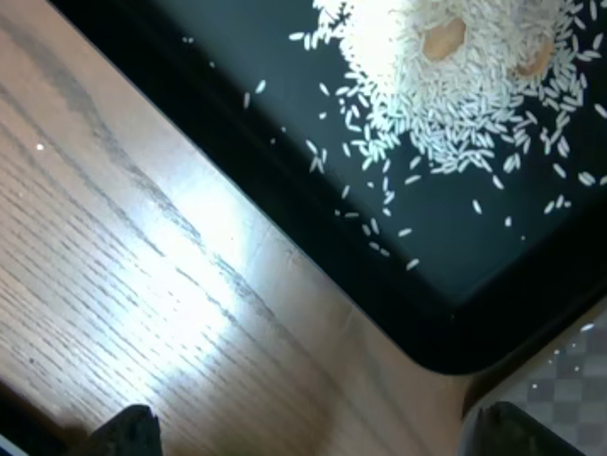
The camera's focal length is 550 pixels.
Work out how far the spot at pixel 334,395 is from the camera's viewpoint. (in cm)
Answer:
Estimated at 27.2 centimetres.
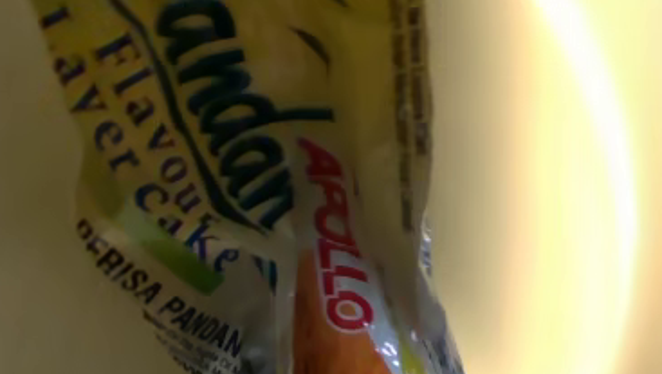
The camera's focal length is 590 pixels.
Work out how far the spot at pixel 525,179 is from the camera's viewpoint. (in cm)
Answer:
Estimated at 11.2 centimetres.
